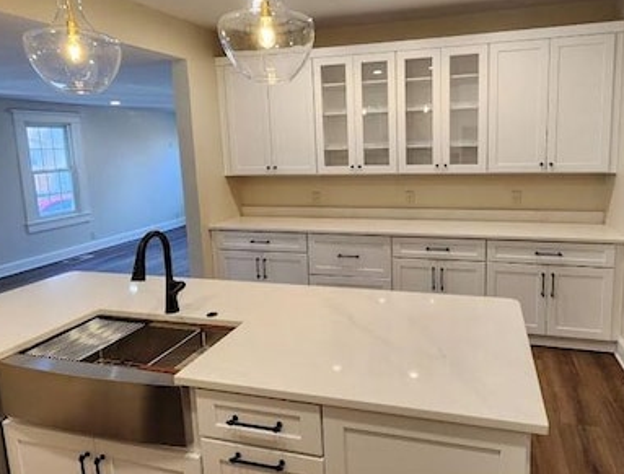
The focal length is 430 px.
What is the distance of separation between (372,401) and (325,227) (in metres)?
2.37

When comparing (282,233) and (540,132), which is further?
(282,233)

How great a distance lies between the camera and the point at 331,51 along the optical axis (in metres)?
3.32

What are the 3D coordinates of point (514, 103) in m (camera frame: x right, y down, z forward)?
(1.51, -1.00, 2.90)

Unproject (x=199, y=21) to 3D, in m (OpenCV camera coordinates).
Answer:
(-0.87, -1.73, 3.39)

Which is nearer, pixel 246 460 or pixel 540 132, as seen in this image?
pixel 246 460

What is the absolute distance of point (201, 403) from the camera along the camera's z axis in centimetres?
141

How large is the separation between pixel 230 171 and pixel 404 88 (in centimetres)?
172

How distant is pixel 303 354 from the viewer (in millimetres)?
1439

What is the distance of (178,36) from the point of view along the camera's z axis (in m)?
3.28

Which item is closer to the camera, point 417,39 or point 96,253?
point 417,39

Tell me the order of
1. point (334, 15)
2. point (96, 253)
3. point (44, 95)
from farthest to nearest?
point (96, 253) > point (44, 95) > point (334, 15)

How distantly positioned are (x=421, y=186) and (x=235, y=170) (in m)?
1.67

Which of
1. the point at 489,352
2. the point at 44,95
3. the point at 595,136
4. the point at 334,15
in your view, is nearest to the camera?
the point at 489,352

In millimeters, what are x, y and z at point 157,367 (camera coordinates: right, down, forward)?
(-542, 460, 1705)

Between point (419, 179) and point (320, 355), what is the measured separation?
251 centimetres

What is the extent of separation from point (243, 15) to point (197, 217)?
7.79 ft

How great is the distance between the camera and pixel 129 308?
6.52 ft

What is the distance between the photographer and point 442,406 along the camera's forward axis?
1.10 metres

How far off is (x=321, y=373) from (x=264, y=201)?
3001 mm

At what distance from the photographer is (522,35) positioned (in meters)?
2.76

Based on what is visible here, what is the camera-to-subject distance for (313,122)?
139 inches

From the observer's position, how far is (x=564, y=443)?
208 centimetres
